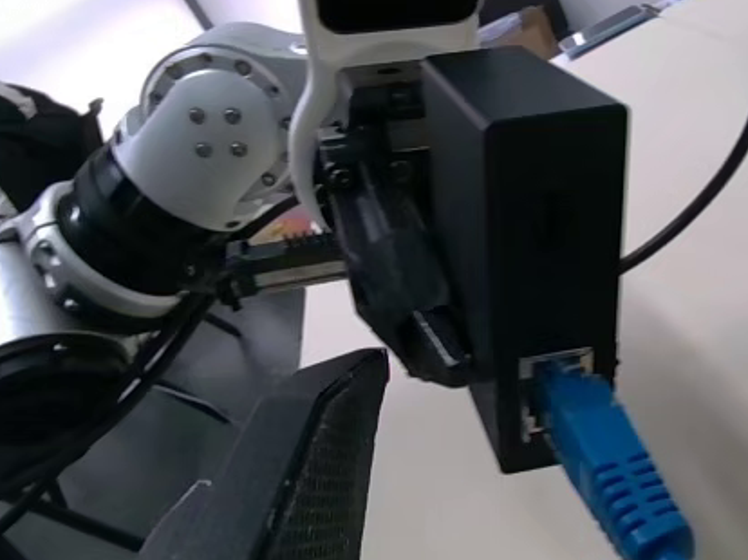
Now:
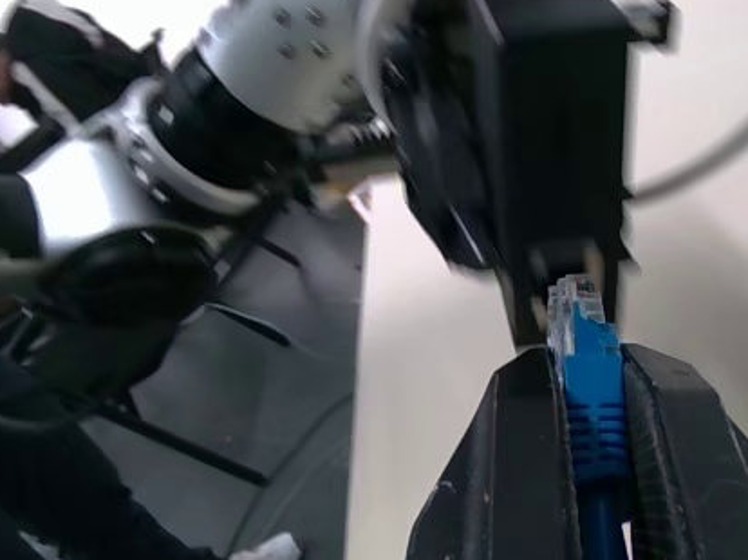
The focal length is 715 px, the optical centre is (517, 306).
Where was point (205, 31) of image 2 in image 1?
[119, 131]
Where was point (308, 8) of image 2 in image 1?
[225, 107]
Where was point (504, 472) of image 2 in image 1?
on the gripper
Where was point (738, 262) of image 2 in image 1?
[675, 348]
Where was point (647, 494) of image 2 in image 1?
on the gripper
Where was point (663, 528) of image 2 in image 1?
on the gripper
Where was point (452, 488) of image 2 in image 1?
on the gripper
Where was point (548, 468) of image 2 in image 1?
on the gripper
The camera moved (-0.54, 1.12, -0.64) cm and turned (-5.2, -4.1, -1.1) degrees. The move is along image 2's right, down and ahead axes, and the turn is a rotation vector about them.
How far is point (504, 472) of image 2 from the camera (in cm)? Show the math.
In image 1: it moves with the camera, so can't triangulate
Depth ≈ 6.7 cm
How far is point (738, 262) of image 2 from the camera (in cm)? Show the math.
In image 1: (675, 348)
Lens distortion: small
With the camera's turn undone = (675, 348) rotated by (5.2, 4.1, 1.1) degrees = (729, 287)
Shift in y = 287 - 262 = 25 px
Pixels from centre = 287 - 306 = -19 px
Depth = (focal length · move down - pixels from centre · move ahead) / shift = (715 · 1.12 - (-19) · (-0.64)) / 25 = (800.8 - 12.16) / 25 = 788.64 / 25 = 31.5 cm
